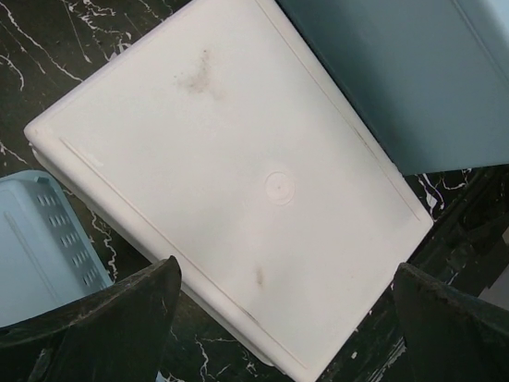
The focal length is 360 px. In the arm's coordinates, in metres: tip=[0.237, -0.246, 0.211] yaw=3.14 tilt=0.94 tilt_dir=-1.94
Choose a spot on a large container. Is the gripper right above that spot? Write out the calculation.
Large container: at (214, 143)
Going straight down, the gripper lands at: (214, 249)
Offset right in the picture ~ 0.000 m
Offset up in the picture ~ 0.072 m
Picture right, in the arm's axes = (cos(yaw), sin(yaw)) = (cos(3.14), sin(3.14)) = (-1.000, 0.002)
Picture up, in the arm's axes = (-sin(yaw), cos(yaw)) = (-0.002, -1.000)
Move = offset right * picture right + offset up * picture up = 0.000 * (-1.000, 0.002) + 0.072 * (-0.002, -1.000) = (0.000, -0.072) m
Goal = tip + move = (0.237, -0.246) + (0.000, -0.072) = (0.237, -0.318) m
Distance to move = sqrt(0.000**2 + (-0.072)**2) = 0.072 m
Lined up (within 0.02 m)? 0.072 >= 0.02, so no
